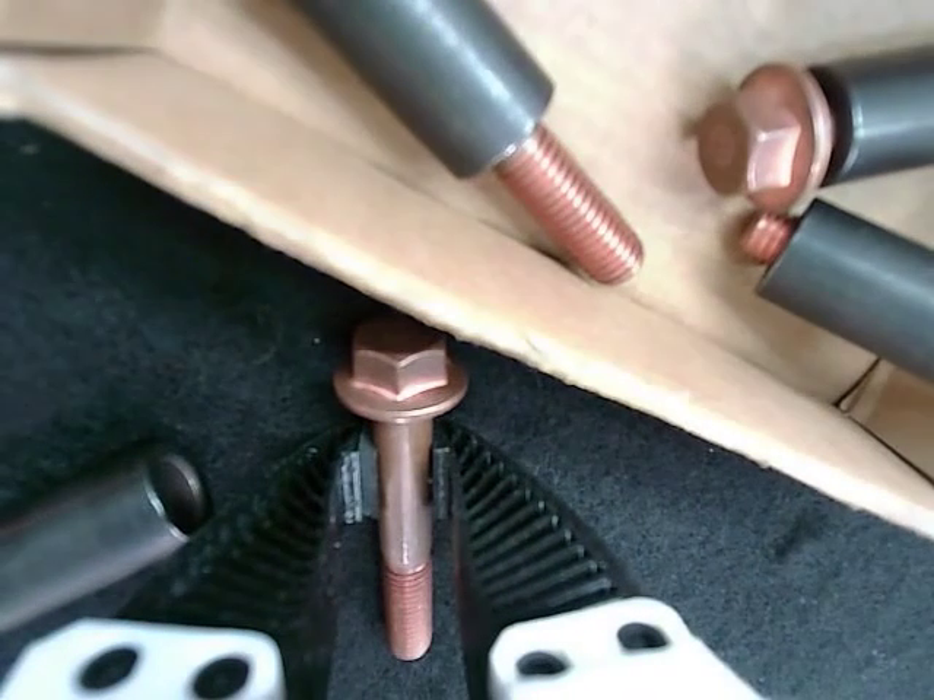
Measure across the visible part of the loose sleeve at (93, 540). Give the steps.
True span: about 2.0 cm
Endpoints: (68, 487), (114, 583)
Apparent span = sqrt((114 - 68)^2 + (583 - 487)^2) = 106 px
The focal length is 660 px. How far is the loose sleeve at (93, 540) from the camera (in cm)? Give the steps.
Distance = focal length * true span / apparent span = 660 * 2.0 / 106 = 12.5 cm
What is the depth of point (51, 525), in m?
0.115
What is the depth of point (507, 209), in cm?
11.6
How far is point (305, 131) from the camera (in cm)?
10.4
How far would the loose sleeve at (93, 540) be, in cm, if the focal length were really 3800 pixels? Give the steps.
Distance = focal length * true span / apparent span = 3800 * 2.0 / 106 = 71.7 cm
